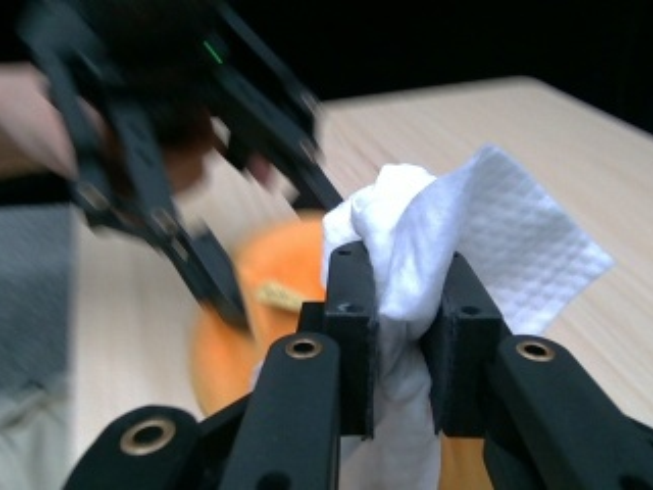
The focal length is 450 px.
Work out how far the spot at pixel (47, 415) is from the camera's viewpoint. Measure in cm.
32.8
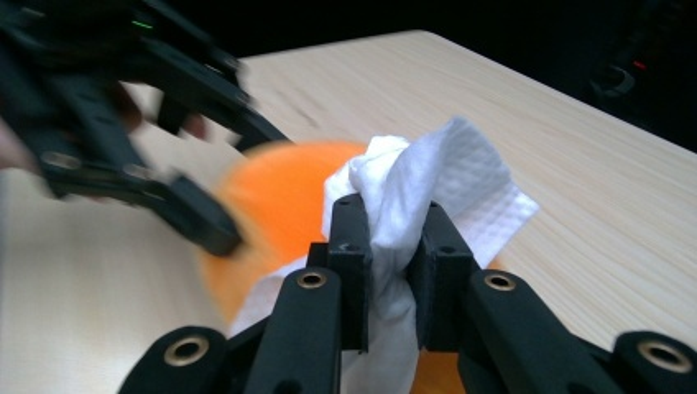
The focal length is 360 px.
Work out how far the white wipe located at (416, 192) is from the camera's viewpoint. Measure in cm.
8.4
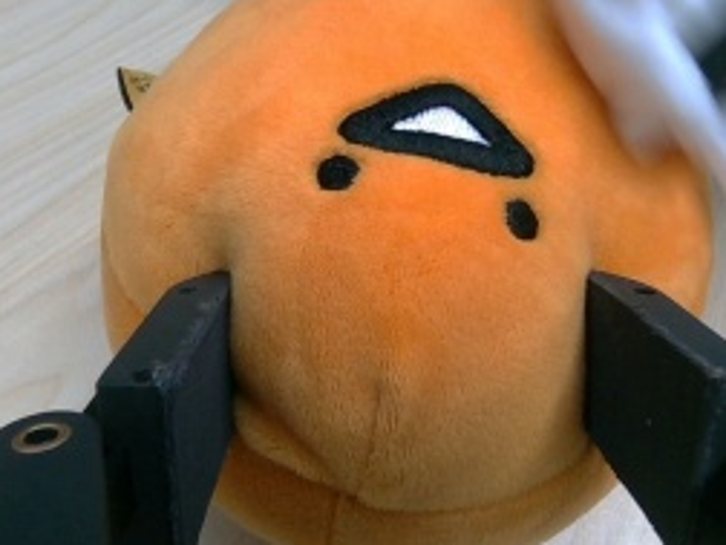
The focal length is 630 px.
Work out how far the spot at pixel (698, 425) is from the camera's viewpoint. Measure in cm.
6.6
